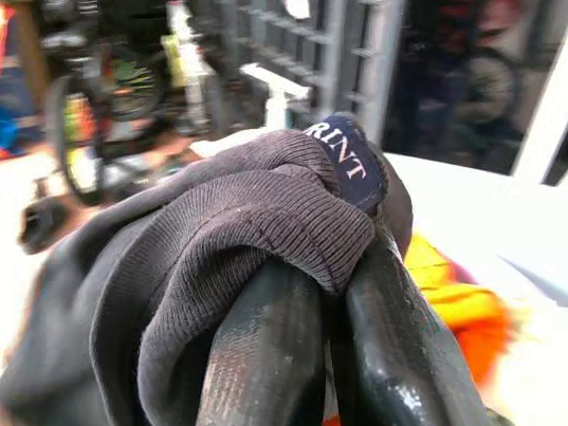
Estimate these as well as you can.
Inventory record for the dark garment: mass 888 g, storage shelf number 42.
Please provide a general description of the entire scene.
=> A black gripper is holding a dark grey ribbed garment in the foreground, with a navy patch bearing pale lettering near the top. Behind it are a white surface, a pump-topped bottle and a bright yellow and orange item. The blurred background contains bicycles and a dark barred structure.
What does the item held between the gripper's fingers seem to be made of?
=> It seems to be made of a knitted fabric.
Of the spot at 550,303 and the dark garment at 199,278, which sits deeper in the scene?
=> spot at 550,303
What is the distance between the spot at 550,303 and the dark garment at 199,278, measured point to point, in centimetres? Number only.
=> 40.1
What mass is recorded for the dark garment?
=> 888 g
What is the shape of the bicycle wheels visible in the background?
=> Round
